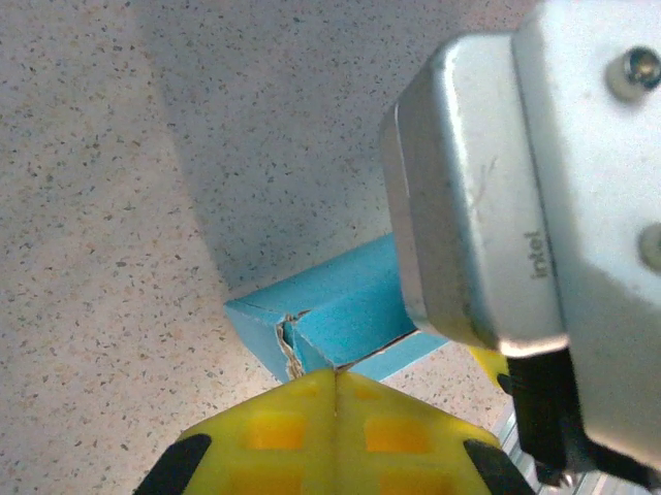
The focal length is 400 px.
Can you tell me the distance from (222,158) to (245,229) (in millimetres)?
45

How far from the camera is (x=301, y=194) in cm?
25.4

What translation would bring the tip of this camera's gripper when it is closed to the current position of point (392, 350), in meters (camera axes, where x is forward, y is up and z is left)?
(0.014, 0.007, -0.015)

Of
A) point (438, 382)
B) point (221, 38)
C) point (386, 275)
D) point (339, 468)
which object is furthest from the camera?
point (438, 382)

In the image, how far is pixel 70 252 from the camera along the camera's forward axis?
21.2cm

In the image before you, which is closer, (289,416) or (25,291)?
(289,416)

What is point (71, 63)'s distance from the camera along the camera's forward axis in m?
0.220

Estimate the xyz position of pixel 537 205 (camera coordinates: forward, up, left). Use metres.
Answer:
(0.046, 0.005, -0.024)

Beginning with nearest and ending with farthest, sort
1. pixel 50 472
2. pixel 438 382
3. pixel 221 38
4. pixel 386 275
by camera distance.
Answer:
1. pixel 386 275
2. pixel 50 472
3. pixel 221 38
4. pixel 438 382

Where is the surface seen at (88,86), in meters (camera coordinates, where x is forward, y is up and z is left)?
(0.222, 0.090, 0.135)

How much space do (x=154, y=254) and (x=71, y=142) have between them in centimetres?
7.4

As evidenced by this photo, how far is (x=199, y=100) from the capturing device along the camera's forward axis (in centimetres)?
24.0

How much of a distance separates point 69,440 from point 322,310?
179 millimetres

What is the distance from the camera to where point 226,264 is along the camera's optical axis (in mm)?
236

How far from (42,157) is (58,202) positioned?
1.01 inches

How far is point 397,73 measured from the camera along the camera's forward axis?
28.4 cm

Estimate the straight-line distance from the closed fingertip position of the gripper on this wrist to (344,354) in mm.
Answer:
12

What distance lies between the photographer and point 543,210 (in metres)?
0.046

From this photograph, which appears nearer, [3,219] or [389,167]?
[389,167]

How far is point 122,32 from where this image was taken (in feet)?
0.754

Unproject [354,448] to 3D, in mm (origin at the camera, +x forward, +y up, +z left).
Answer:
(60, -30, -4)

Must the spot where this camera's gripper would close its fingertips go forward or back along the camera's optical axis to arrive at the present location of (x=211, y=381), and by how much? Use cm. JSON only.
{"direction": "forward", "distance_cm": 13.4}

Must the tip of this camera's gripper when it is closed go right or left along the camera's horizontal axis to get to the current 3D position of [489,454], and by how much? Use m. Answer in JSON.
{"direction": "right", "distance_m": 0.022}

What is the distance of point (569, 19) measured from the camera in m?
0.045

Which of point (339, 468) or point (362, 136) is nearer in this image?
point (339, 468)

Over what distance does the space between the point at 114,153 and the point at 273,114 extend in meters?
0.095

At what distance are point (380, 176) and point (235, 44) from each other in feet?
0.408
